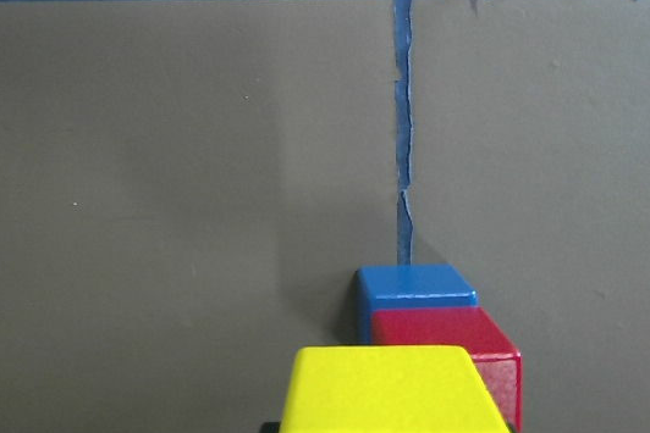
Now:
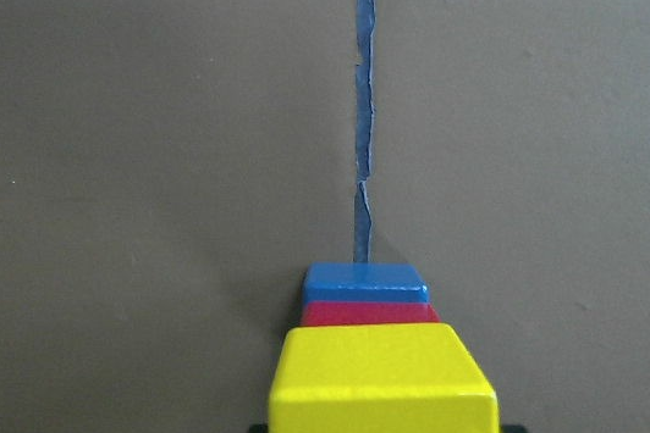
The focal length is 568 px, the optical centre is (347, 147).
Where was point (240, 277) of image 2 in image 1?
[293, 281]
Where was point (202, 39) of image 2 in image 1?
[248, 60]
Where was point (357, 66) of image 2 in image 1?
[396, 82]
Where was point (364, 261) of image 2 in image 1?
[407, 262]
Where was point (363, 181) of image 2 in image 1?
[404, 189]
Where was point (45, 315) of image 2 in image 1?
[113, 325]
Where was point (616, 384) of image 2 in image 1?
[630, 359]
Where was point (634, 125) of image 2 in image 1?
[649, 128]
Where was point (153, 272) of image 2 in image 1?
[212, 281]
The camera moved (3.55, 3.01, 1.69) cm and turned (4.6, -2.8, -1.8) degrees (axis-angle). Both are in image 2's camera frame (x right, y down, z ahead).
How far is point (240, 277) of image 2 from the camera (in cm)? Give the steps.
Match in image 1: (293, 281)
Lens distortion: small
Without the rotation = (293, 281) rotated by (-4.6, 2.8, 1.8) degrees = (315, 328)
Shift in x = 315 - 240 = 75 px
Pixels from centre = 315 - 347 = -32 px
Depth = (focal length · move right - pixels from centre · move ahead) / shift = (568 · 3.55 - (-32) · 1.69) / 75 = (2016.4 - (-54.08)) / 75 = 2070.48 / 75 = 27.6 cm
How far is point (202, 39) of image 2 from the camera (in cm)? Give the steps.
Match in image 1: (248, 60)
Lens distortion: small
Without the rotation = (248, 60) rotated by (-4.6, 2.8, 1.8) degrees = (279, 104)
Shift in x = 279 - 202 = 77 px
Pixels from centre = 279 - 347 = -68 px
Depth = (focal length · move right - pixels from centre · move ahead) / shift = (568 · 3.55 - (-68) · 1.69) / 77 = (2016.4 - (-114.92)) / 77 = 2131.32 / 77 = 27.7 cm
